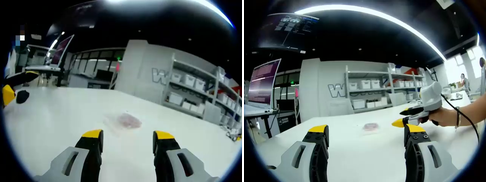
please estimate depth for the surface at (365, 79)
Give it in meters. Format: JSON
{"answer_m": 3.12}

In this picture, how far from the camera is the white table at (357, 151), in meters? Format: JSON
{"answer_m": 0.19}

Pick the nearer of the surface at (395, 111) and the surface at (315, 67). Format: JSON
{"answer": "surface at (395, 111)"}

